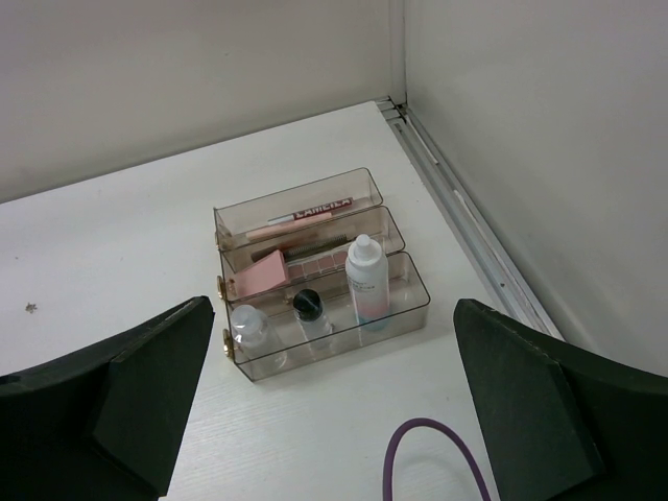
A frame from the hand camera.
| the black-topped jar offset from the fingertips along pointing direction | 15.6 centimetres |
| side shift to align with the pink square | left by 9.0 centimetres |
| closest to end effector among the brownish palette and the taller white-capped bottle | the taller white-capped bottle |
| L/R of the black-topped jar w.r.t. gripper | left |
